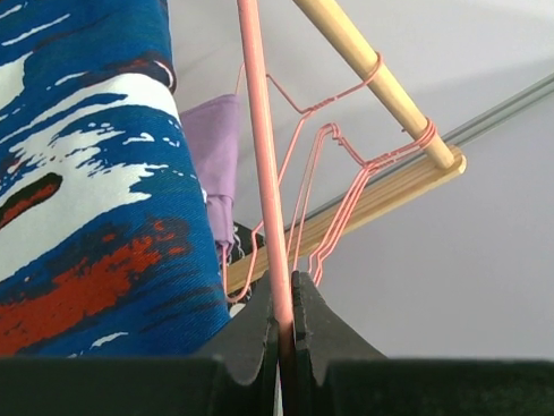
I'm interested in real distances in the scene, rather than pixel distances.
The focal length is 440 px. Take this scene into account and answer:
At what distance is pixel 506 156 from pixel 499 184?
0.063 metres

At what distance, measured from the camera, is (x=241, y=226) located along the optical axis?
3.869 ft

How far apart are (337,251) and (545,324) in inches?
19.19

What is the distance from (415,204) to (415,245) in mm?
100

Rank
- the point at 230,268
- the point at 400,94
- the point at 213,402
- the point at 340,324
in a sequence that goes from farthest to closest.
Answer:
the point at 230,268 → the point at 400,94 → the point at 340,324 → the point at 213,402

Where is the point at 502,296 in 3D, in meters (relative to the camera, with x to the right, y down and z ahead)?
(0.439, 0.172, 0.830)

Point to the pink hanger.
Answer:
(258, 121)

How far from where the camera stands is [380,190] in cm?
68.6

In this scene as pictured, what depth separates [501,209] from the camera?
89.4cm

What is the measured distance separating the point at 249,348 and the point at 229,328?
13mm

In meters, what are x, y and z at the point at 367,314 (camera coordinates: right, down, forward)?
(0.206, 0.242, 0.987)

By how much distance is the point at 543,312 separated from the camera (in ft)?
2.553

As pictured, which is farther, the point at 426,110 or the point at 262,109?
the point at 426,110

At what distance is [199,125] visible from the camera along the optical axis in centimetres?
61.8

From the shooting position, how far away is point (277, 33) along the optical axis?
729mm

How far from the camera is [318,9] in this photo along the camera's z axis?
40.2 cm

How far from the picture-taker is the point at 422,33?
772 millimetres
